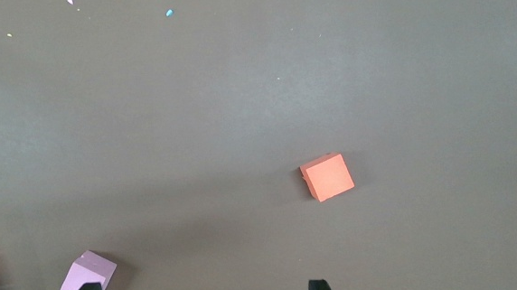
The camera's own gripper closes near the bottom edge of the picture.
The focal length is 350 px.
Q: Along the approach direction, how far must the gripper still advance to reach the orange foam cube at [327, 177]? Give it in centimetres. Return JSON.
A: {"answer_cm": 39.8}
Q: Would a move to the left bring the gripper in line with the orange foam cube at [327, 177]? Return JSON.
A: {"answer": false}
